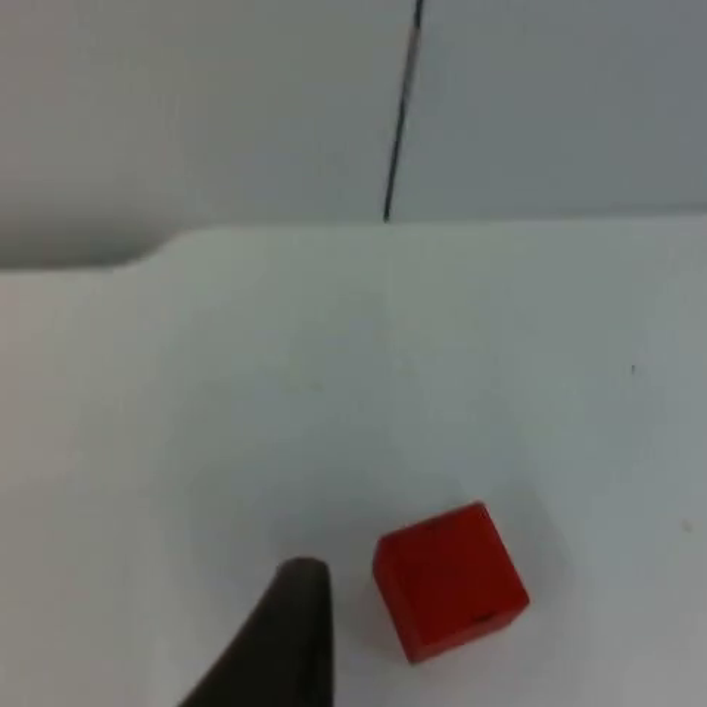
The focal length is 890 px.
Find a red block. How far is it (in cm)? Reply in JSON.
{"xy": [449, 579], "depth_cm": 37.9}
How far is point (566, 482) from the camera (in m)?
0.462
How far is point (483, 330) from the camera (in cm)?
50.9
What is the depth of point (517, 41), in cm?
43.0
